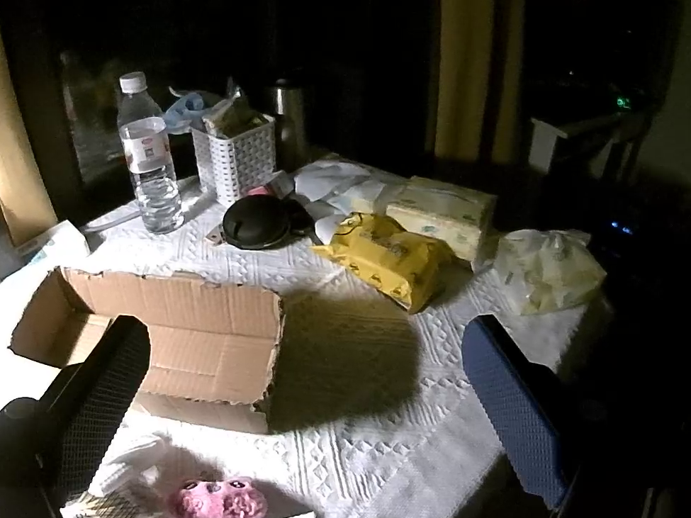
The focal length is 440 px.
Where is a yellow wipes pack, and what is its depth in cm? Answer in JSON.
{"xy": [400, 263], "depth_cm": 47.0}
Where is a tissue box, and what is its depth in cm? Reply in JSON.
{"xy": [454, 215], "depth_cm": 50.2}
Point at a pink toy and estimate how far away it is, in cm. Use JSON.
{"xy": [198, 506], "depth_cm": 25.7}
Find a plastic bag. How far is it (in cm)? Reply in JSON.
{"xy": [549, 272], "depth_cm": 44.7}
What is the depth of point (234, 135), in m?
0.60
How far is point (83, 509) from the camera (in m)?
0.23
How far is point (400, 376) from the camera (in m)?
0.40
